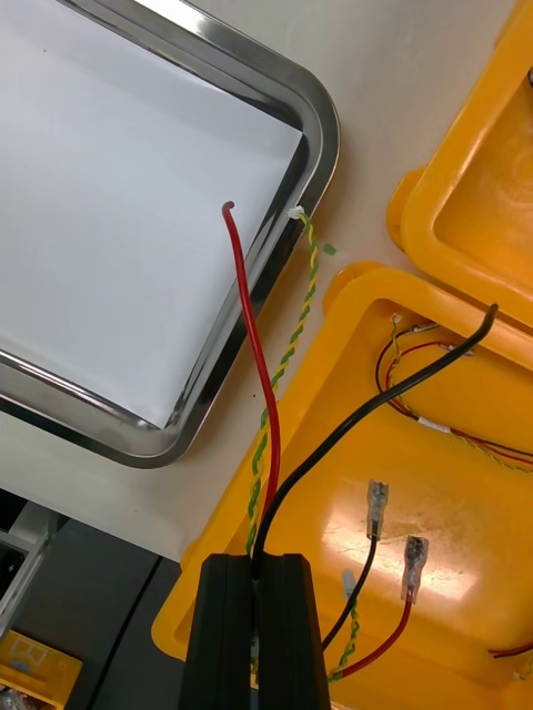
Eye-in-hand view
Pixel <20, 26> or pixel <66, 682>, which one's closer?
pixel <20, 26>
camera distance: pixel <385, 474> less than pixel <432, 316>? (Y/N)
N
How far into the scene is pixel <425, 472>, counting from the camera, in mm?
319 mm
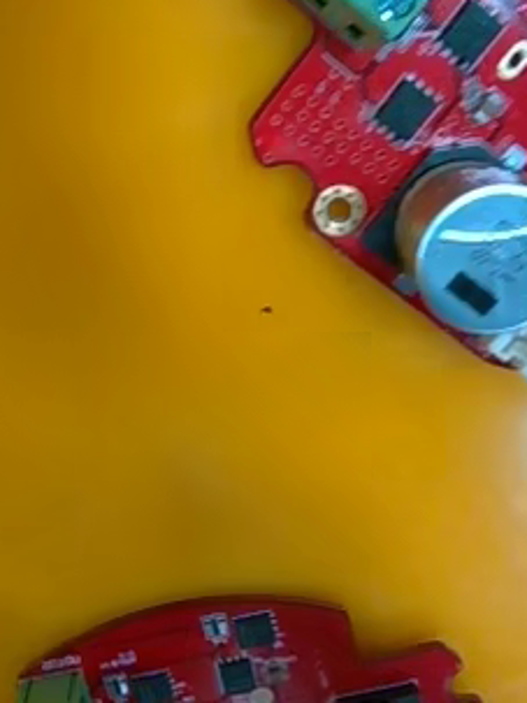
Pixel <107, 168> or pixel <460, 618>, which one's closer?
pixel <107, 168>
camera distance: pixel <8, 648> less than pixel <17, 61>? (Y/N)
N
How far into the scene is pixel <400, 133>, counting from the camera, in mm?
105 mm
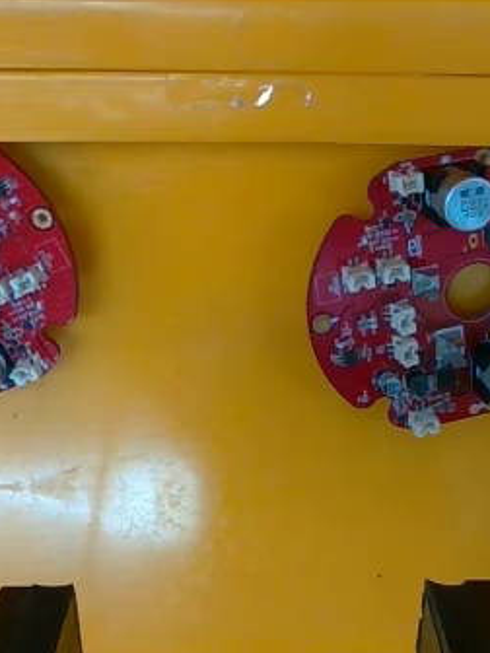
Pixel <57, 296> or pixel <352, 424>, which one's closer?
pixel <57, 296>
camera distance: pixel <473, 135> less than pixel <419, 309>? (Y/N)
Y
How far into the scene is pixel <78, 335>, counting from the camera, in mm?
253 mm
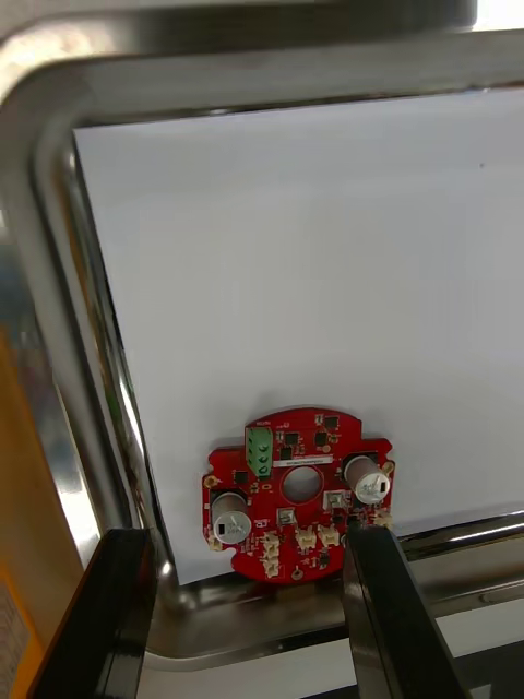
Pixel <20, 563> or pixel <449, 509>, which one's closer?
pixel <20, 563>
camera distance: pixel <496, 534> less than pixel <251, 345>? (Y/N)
N
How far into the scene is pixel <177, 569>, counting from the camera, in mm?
211 mm
